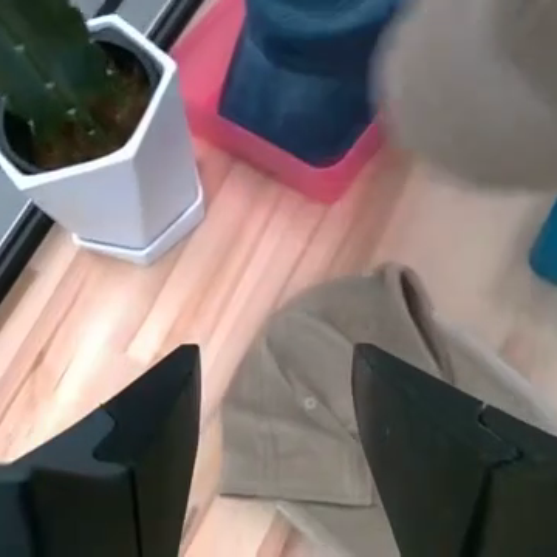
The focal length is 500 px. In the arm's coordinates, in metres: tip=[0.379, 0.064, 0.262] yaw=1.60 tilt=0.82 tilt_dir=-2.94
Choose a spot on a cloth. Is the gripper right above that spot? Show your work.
Cloth: at (296, 461)
Spot straight below the gripper: (317, 474)
Gap right in the picture: about -0.014 m
Gap up in the picture: about 0.008 m
Picture right, in the arm's axes = (cos(yaw), sin(yaw)) = (cos(1.60), sin(1.60)) = (-0.029, 1.000)
Picture up, in the arm's axes = (-sin(yaw), cos(yaw)) = (-1.000, -0.029)
Move = gap right * picture right + gap up * picture up = -0.014 * (-0.029, 1.000) + 0.008 * (-1.000, -0.029) = (-0.008, -0.014) m
Target = tip + move = (0.379, 0.064) + (-0.008, -0.014) = (0.371, 0.050) m
Distance to move = sqrt((-0.008)^2 + (-0.014)^2) = 0.016 m
Lined up (within 0.02 m)? 0.016 < 0.02, so yes
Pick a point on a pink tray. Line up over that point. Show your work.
Pink tray: at (203, 51)
Spot straight below the gripper: (317, 474)
Gap right in the picture: about -0.075 m
Gap up in the picture: about 0.357 m
Picture right, in the arm's axes = (cos(yaw), sin(yaw)) = (cos(1.60), sin(1.60)) = (-0.029, 1.000)
Picture up, in the arm's axes = (-sin(yaw), cos(yaw)) = (-1.000, -0.029)
Move = gap right * picture right + gap up * picture up = -0.075 * (-0.029, 1.000) + 0.357 * (-1.000, -0.029) = (-0.355, -0.085) m
Target = tip + move = (0.379, 0.064) + (-0.355, -0.085) = (0.024, -0.021) m
Distance to move = sqrt((-0.355)^2 + (-0.085)^2) = 0.365 m
Lined up before moving (within 0.02 m)? 0.365 >= 0.02, so no
